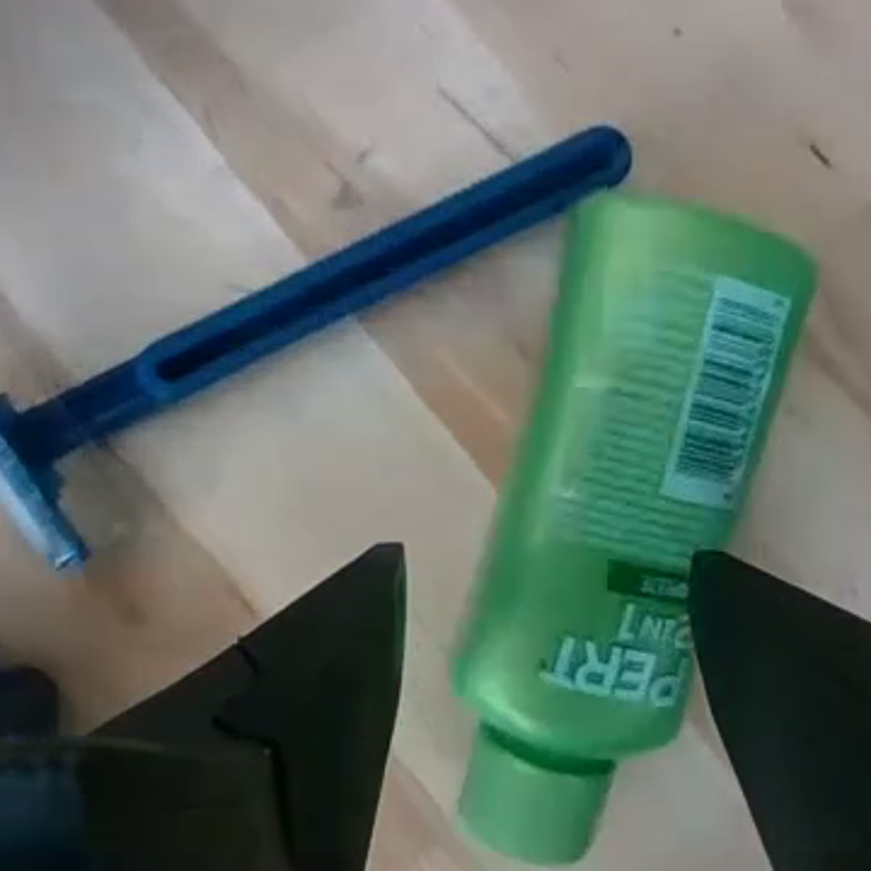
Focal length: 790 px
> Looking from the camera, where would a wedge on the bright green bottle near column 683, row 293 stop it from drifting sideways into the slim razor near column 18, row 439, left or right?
left
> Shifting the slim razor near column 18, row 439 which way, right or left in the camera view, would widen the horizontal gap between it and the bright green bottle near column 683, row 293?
left
